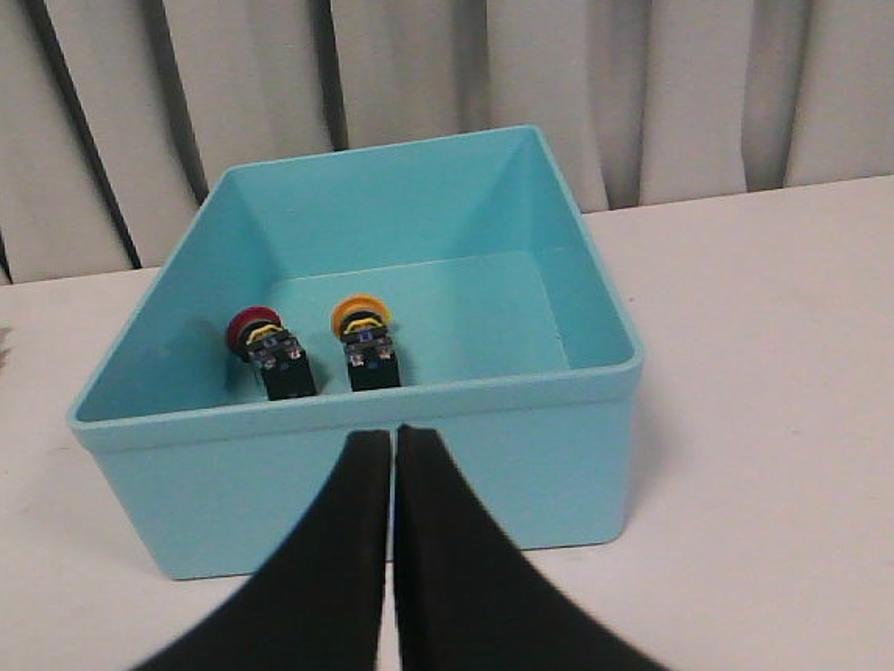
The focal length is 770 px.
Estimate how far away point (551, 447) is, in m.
0.320
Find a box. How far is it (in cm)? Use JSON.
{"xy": [462, 228], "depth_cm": 61.4}
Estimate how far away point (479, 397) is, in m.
0.304
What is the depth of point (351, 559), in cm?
7.7
